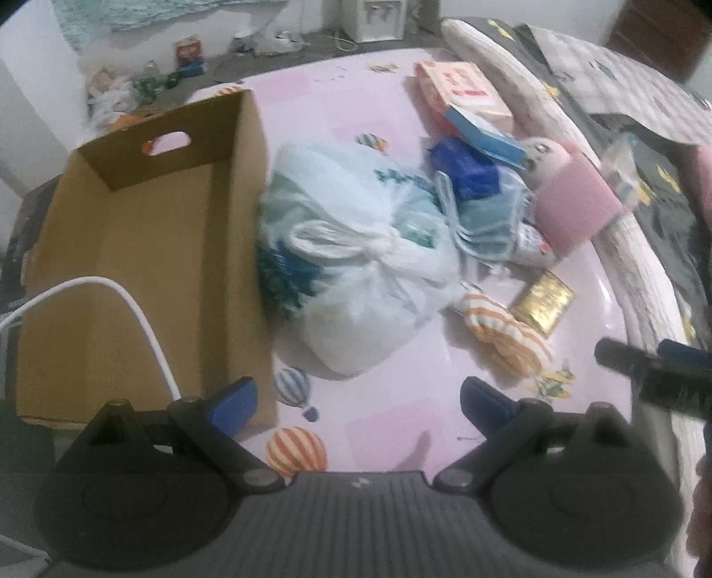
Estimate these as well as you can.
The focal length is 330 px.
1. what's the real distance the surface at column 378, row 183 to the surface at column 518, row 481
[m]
0.295 m.
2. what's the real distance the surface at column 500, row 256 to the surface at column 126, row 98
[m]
1.700 m.
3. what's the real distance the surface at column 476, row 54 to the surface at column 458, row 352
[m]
0.555 m.
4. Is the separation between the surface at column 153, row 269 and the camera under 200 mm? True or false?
False.
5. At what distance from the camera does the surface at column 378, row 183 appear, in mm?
308 mm.
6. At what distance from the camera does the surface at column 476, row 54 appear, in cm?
47.3 cm.
